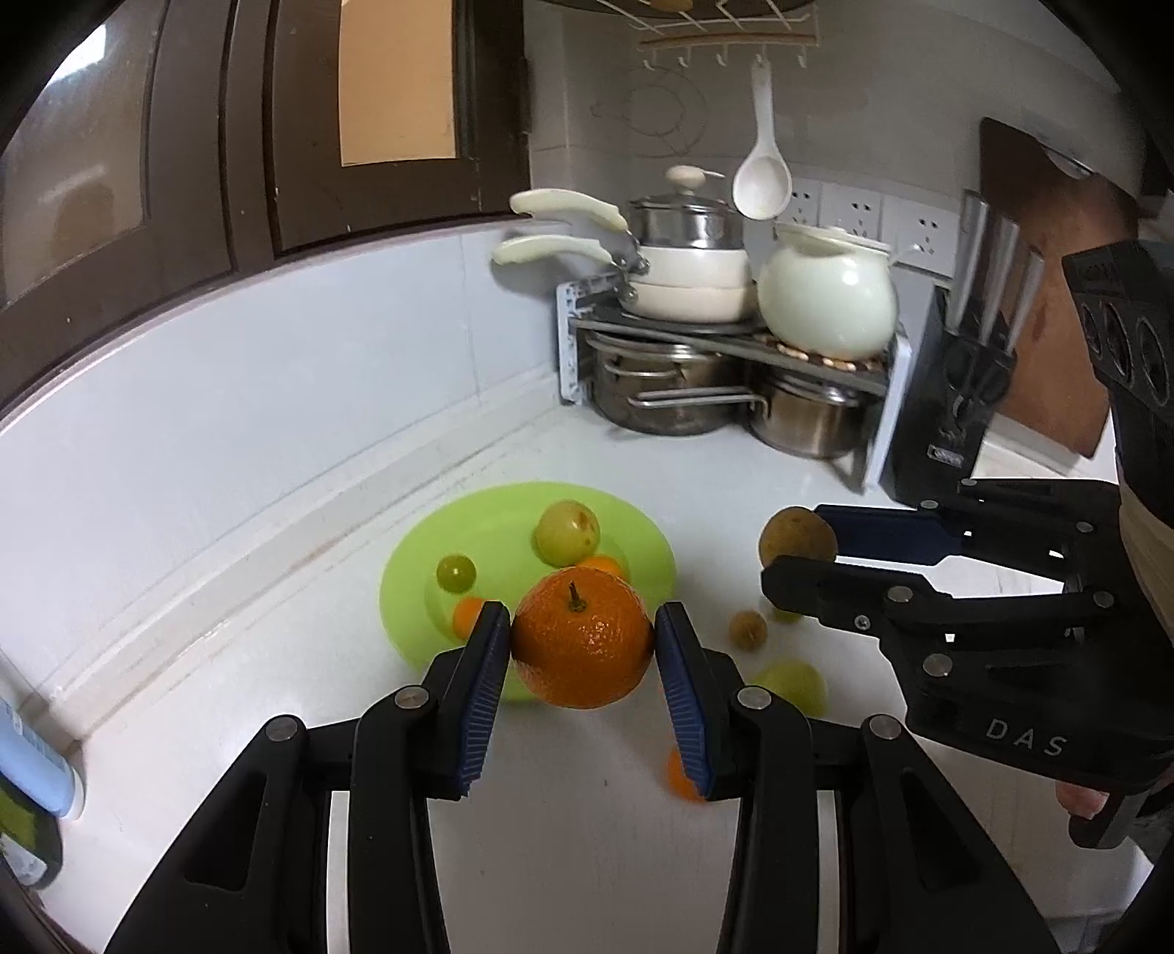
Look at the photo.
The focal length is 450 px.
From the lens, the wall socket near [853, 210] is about 0.411 meters away.
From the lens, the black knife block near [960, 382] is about 0.300 meters away.
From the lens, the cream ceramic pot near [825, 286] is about 0.334 meters away.
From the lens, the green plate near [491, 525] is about 0.385 meters away.
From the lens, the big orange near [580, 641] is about 0.107 meters away.
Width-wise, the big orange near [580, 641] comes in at 0.036 meters.
